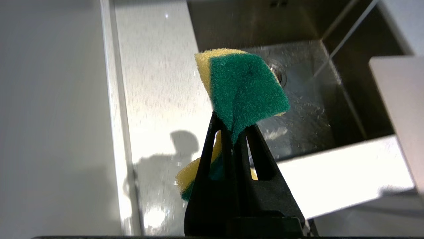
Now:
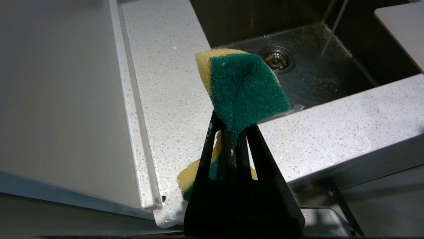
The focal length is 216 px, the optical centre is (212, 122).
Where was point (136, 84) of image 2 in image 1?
[125, 113]
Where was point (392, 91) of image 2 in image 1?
[366, 151]
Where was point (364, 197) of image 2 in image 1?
hidden
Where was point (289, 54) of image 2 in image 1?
[282, 71]
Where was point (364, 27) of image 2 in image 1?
[359, 59]
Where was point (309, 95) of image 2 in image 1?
[294, 118]
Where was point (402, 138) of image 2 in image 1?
[363, 200]
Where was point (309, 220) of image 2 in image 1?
hidden
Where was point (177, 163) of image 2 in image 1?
[160, 206]
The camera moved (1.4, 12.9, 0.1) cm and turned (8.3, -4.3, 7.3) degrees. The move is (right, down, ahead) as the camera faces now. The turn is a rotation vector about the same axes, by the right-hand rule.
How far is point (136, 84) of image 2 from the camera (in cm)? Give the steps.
Same point in image 1: (125, 113)
Lens distortion: small
With the camera's turn undone = (125, 113) rotated by (-8.3, 4.3, -7.3) degrees = (144, 154)
Disparity in y = 154 - 84 = 70 px
Pixels from centre = 154 - 122 = 32 px
Depth = (focal length * move down - pixels from centre * move ahead) / disparity = (216 * 12.9 - 32 * 0.1) / 70 = (2786.4 - 3.2) / 70 = 2783.2 / 70 = 39.8 cm
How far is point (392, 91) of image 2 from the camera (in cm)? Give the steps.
Same point in image 1: (366, 151)
Lens distortion: small
With the camera's turn undone = (366, 151) rotated by (-8.3, 4.3, -7.3) degrees = (401, 163)
Disparity in y = 163 - 91 = 72 px
Pixels from centre = 163 - 122 = 41 px
Depth = (focal length * move down - pixels from centre * move ahead) / disparity = (216 * 12.9 - 41 * 0.1) / 72 = (2786.4 - 4.1) / 72 = 2782.3 / 72 = 38.6 cm
